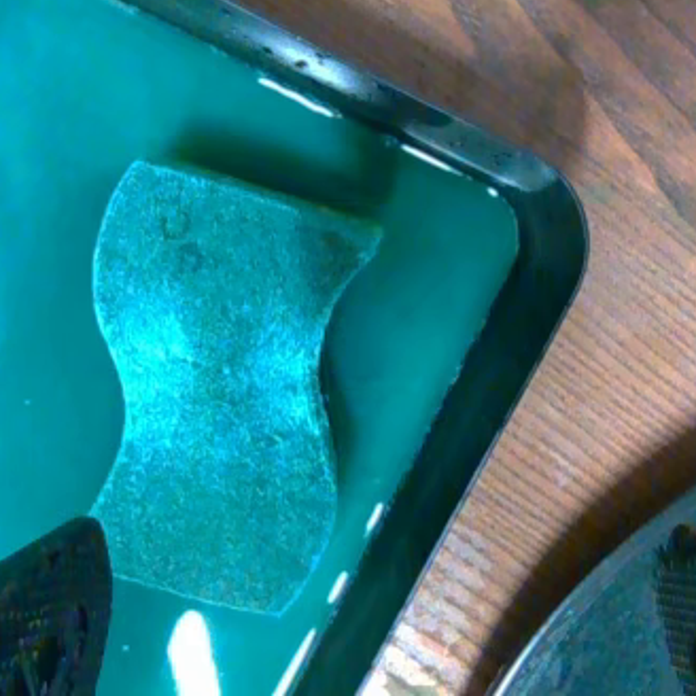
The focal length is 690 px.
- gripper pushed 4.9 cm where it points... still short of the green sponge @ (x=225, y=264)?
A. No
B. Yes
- B
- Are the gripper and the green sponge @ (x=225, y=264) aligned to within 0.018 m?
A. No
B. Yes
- A
